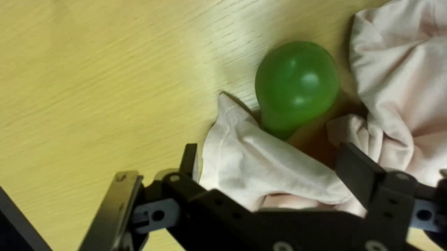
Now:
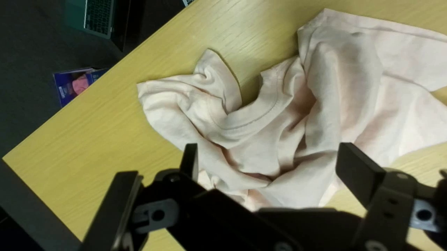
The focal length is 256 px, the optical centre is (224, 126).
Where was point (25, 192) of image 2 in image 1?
out of view
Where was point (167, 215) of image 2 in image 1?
on the gripper
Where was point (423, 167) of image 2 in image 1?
hidden
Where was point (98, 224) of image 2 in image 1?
on the gripper
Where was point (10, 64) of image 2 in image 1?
out of view
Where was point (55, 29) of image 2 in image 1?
out of view
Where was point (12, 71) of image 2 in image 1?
out of view
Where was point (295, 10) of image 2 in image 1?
out of view
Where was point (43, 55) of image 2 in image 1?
out of view
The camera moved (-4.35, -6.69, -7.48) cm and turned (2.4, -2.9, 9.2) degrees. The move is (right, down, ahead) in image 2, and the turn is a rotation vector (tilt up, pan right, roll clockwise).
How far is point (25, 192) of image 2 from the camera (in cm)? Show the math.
Match in image 1: out of view, so can't triangulate
Depth by eye ≈ 149.1 cm
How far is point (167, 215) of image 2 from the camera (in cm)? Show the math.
Match in image 1: it moves with the camera, so can't triangulate
Depth by eye ≈ 11.6 cm
